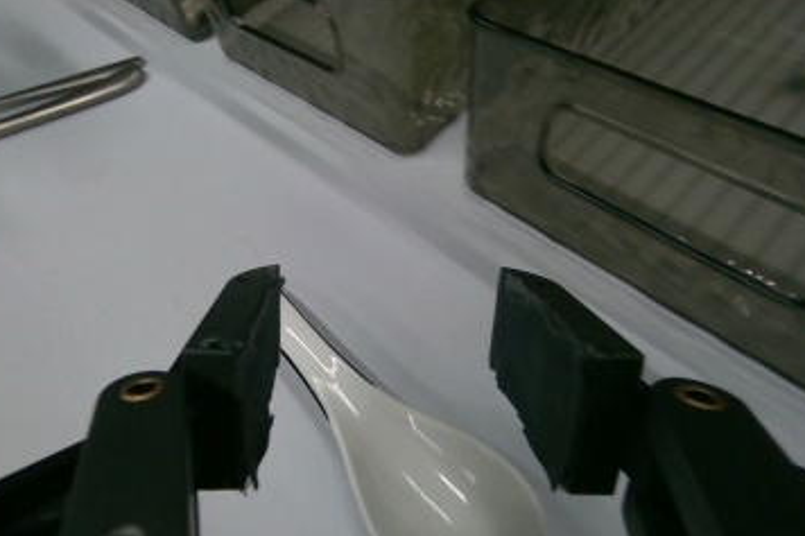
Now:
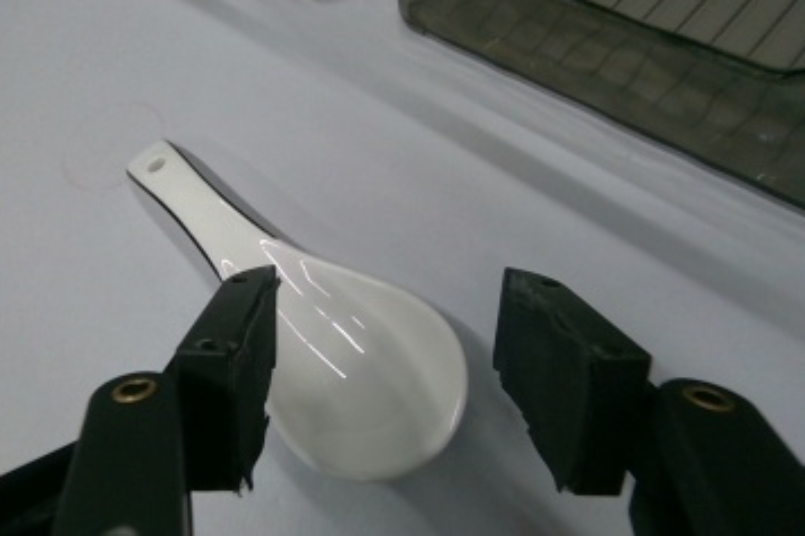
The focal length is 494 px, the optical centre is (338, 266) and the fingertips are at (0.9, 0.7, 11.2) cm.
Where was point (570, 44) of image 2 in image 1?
[611, 226]
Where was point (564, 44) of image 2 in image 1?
[606, 225]
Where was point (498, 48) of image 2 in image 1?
[550, 221]
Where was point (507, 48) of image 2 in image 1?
[558, 222]
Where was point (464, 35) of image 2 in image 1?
[521, 206]
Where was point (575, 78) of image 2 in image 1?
[617, 256]
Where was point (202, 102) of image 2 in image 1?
[293, 243]
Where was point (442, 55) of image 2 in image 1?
[502, 220]
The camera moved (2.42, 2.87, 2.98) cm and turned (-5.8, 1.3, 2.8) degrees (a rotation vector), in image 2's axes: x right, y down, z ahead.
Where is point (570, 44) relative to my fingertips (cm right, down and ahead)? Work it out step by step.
Match in image 1: (611, 226)
Lens distortion: small
Corrected for the turn = (611, 226) rotated by (5.8, -1.3, -2.8) degrees = (597, 163)
Shift in y = 163 − 44 = 119 px
Pixels from centre = 163 − 266 = -103 px
Depth = (focal length × move down − pixels from centre × move ahead) / shift = (494 × 2.87 − (-103) × 2.98) / 119 = (1417.78 − (-306.94)) / 119 = 1724.72 / 119 = 14.5 cm
Right of the camera = (x − centre x) × depth / focal length = (570 − 338) × 14.5 / 494 = 6.8 cm
Down from the camera = (y − centre y) × depth / focal length = (44 − 266) × 14.5 / 494 = -6.5 cm
Offset = (right, down, depth) − fingertips = (6.8, -6.5, 14.5) − (0.9, 0.7, 11.2) = (5.9, -7.2, 3.3) cm
Between the fingers? no
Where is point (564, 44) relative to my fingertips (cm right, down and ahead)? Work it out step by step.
Match in image 1: (606, 225)
Lens distortion: small
Corrected for the turn = (606, 225) rotated by (5.8, -1.3, -2.8) degrees = (592, 162)
Shift in y = 162 − 44 = 118 px
Pixels from centre = 162 − 266 = -104 px
Depth = (focal length × move down − pixels from centre × move ahead) / shift = (494 × 2.87 − (-104) × 2.98) / 118 = (1417.78 − (-309.92)) / 118 = 1727.7 / 118 = 14.6 cm
Right of the camera = (x − centre x) × depth / focal length = (564 − 338) × 14.6 / 494 = 6.7 cm
Down from the camera = (y − centre y) × depth / focal length = (44 − 266) × 14.6 / 494 = -6.6 cm
Offset = (right, down, depth) − fingertips = (6.7, -6.6, 14.6) − (0.9, 0.7, 11.2) = (5.8, -7.3, 3.4) cm
Between the fingers? no
